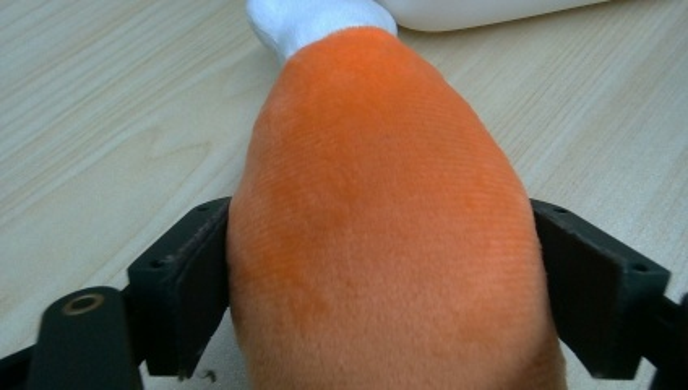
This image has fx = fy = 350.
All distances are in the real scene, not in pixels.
Q1. Distance, point (487,264) to point (119,122)? Tell me briefly.
A1. Around 15cm, point to point.

Q2. Point (224,265) is how far from the camera? Tell me briefly.
A2. Roughly 8cm.

Q3. What is the distance between the camera and point (487,264)? Answer in a sentence.
A3. It's roughly 6cm from the lens.

Q4. From the camera's point of view, is point (305,142) or point (119,122) farther away? Answer in a sentence.
A4. I think point (119,122).

Q5. What distance is point (636,247) from the camera at? Answer in a sentence.
A5. It's roughly 11cm from the lens.

Q6. If I'm looking through this camera, how far away is point (117,148)? Answer in a sentence.
A6. Point (117,148) sits about 14cm away.

Q7. I'd like the distance from the camera to point (528,78). Tell me briefly.
A7. 14cm or so.

